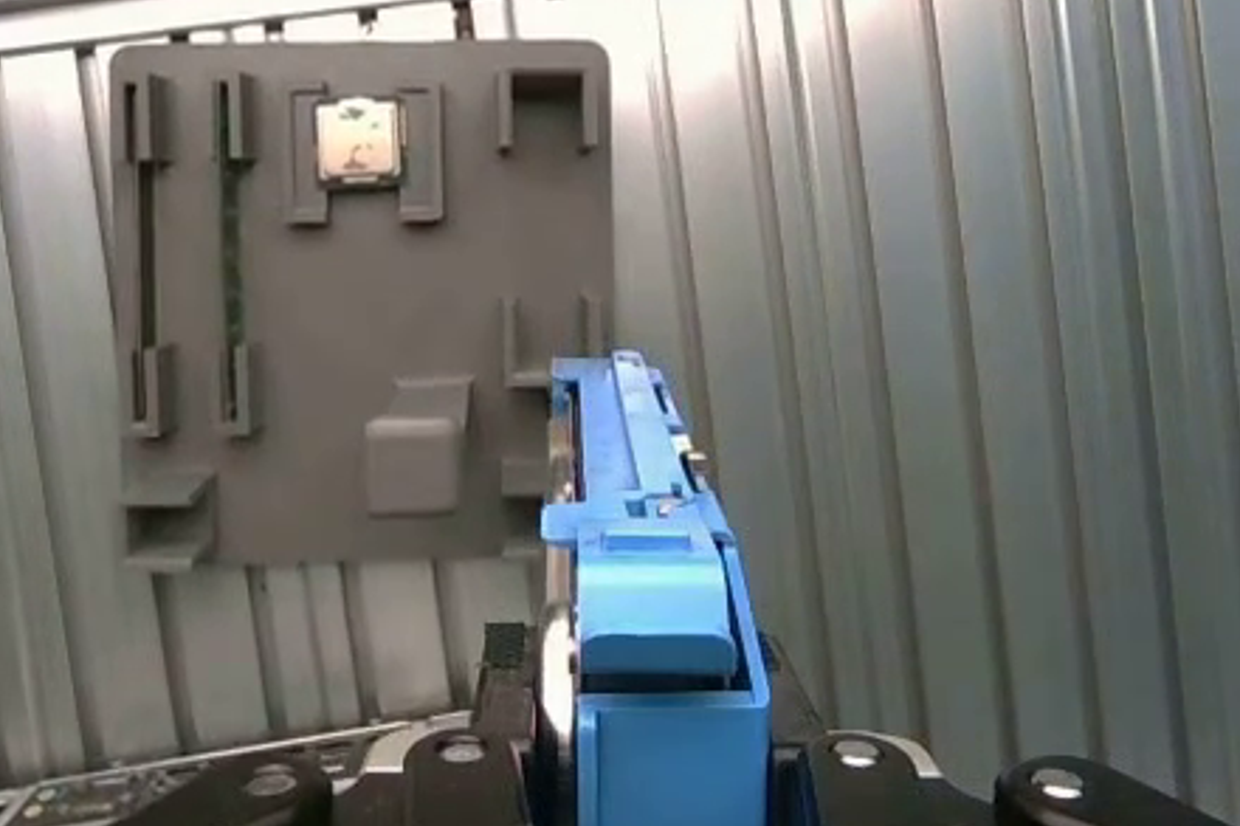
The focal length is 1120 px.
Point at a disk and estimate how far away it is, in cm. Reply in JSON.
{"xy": [641, 531], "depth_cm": 12.4}
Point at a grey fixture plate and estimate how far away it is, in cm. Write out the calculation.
Pixel: (359, 305)
Edge pixels: (355, 41), (370, 562)
Apparent size = √((370 − 355)² + (562 − 41)²) = 521 px
Real size ≈ 21.9 cm
Distance = focal length × real size / apparent size = 1120 × 21.9 / 521 = 47.1 cm
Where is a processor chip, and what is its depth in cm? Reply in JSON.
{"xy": [356, 142], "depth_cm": 45.2}
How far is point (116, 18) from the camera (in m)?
0.466
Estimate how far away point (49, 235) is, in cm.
46.8
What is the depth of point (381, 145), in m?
0.453
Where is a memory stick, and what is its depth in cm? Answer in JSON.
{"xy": [229, 235], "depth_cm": 45.5}
